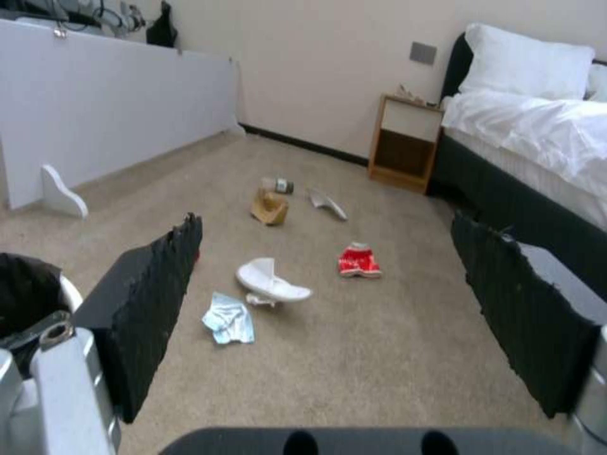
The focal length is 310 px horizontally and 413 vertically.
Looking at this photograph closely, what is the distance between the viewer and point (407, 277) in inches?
45.19

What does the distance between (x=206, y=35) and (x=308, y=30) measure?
2.664 feet

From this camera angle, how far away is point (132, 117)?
134.3cm

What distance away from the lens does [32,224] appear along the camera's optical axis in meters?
0.92

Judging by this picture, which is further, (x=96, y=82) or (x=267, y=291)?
(x=96, y=82)

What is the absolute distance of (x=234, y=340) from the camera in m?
0.72

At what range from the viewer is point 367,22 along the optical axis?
2.20 meters

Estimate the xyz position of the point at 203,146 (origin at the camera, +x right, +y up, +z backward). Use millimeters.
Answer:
(-638, 389, -1948)

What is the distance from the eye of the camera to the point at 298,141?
2.50 meters

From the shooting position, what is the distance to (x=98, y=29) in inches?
65.91

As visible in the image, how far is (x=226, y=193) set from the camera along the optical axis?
1430 millimetres

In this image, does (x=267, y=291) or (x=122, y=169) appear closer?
(x=267, y=291)

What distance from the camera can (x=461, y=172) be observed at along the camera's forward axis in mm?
1634

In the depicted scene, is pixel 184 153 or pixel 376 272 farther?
pixel 184 153

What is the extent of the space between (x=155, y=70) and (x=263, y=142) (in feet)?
3.31

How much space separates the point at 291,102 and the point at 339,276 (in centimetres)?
162.9

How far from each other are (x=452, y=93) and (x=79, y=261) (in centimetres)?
222.8

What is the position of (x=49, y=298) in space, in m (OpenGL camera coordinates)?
(-0.286, -0.059, -0.340)

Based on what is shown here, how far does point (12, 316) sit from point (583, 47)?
2.77 metres

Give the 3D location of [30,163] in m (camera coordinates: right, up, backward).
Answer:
(-0.846, 0.150, -0.938)

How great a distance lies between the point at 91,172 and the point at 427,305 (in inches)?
50.73

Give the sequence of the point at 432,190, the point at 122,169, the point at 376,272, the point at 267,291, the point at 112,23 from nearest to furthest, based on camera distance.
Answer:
the point at 267,291, the point at 376,272, the point at 122,169, the point at 112,23, the point at 432,190

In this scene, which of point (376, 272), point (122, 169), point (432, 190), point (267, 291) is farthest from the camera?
point (432, 190)
